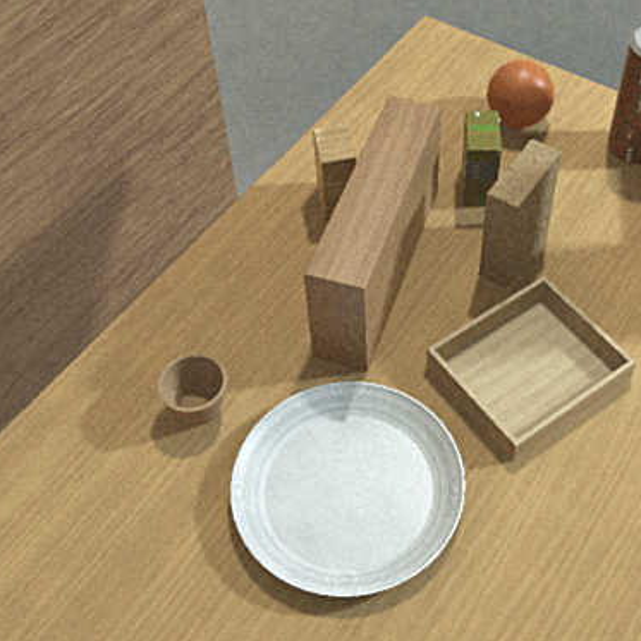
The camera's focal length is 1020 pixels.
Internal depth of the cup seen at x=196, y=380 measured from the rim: 3.3 centimeters
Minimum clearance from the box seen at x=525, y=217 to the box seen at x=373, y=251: 6.2 centimeters
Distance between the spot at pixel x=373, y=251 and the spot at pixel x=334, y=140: 16.6 centimeters
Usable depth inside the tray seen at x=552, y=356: 2.0 centimeters
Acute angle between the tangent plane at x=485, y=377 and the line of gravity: 90°
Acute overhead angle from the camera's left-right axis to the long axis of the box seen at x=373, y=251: 70°
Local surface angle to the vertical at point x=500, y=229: 0°
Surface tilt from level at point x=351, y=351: 90°
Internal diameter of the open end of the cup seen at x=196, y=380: 4.7 centimeters
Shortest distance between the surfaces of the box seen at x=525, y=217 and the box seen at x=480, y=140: 2.8 centimeters
